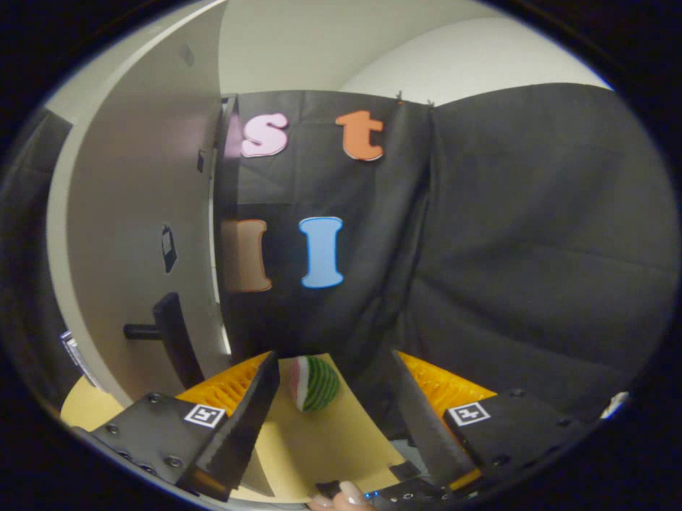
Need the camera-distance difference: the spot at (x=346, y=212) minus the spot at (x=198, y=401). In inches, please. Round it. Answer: 27
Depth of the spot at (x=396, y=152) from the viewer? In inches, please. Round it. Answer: 29
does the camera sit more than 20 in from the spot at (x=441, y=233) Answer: Yes
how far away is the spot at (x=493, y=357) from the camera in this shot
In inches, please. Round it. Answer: 20
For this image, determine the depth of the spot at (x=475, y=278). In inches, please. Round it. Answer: 24
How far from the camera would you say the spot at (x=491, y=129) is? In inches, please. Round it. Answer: 20
